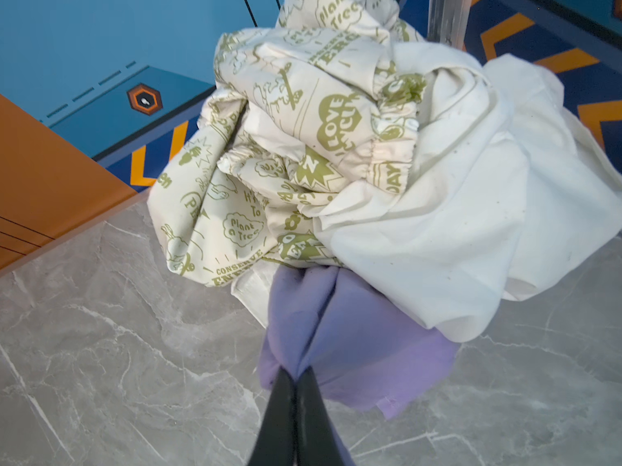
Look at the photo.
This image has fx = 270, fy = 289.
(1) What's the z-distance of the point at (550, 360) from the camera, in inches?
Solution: The depth is 9.5 in.
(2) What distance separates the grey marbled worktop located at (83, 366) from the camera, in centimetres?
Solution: Roughly 36.3 cm from the viewpoint.
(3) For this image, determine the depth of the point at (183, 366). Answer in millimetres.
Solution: 324 mm, roughly.
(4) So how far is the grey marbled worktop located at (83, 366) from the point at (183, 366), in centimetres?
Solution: Just about 16.4 cm.
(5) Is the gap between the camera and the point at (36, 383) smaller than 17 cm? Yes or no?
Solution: no
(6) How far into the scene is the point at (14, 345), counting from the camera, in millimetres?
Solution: About 414 mm from the camera.
